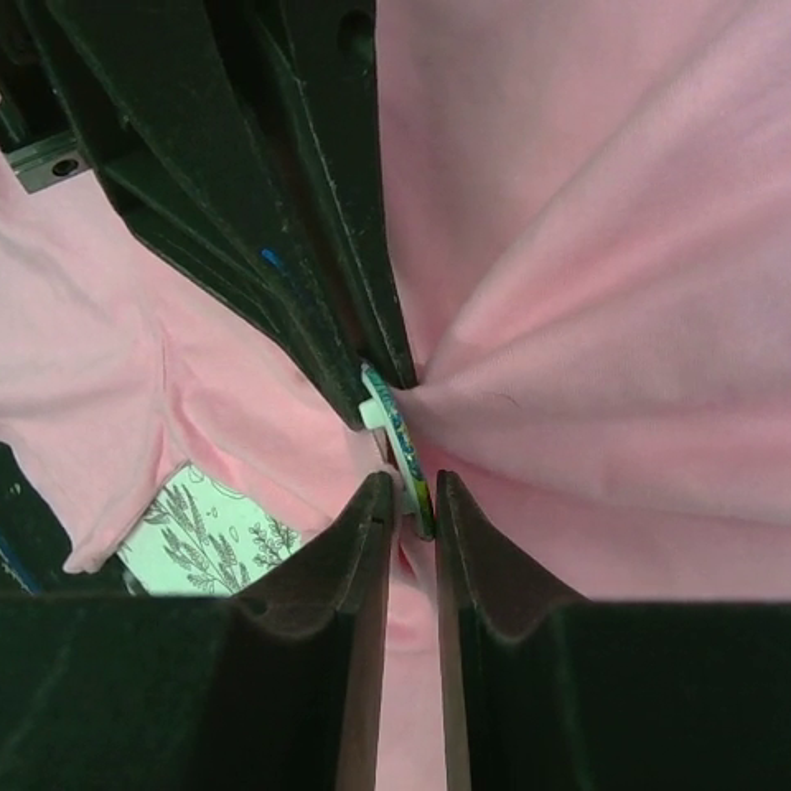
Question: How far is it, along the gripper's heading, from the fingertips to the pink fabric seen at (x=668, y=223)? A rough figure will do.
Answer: 6 cm

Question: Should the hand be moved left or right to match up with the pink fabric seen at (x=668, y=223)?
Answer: Right

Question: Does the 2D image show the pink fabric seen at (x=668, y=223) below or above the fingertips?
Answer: Above

